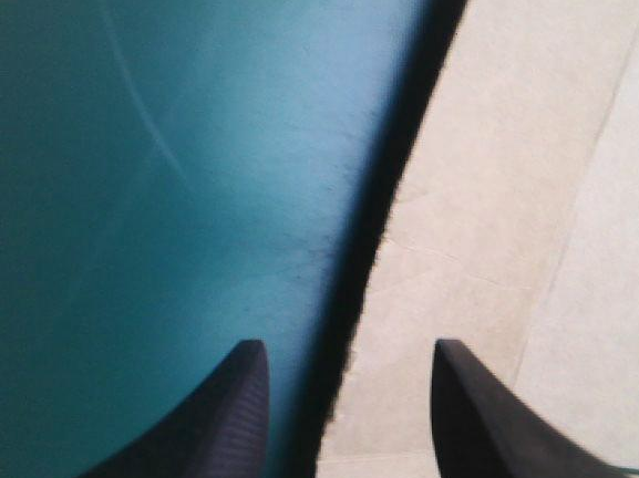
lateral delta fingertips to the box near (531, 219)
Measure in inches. 3.4 in to the right.
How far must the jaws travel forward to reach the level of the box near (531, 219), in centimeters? 14.4 cm.
